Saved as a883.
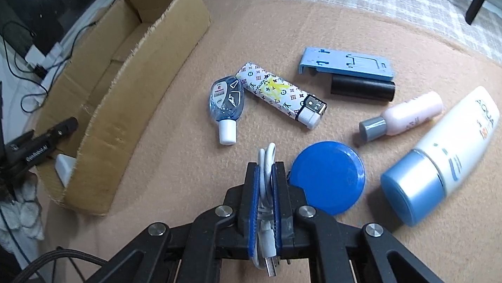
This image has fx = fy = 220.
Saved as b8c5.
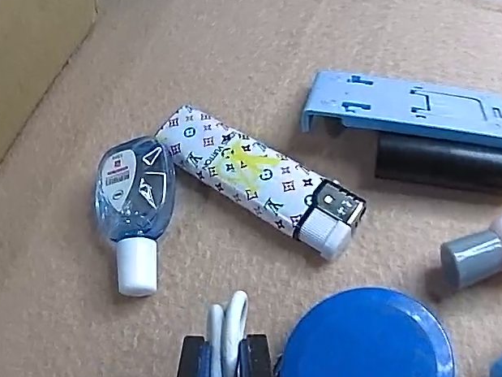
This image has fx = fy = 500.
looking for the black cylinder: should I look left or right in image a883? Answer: right
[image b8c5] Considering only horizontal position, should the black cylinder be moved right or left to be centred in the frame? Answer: left
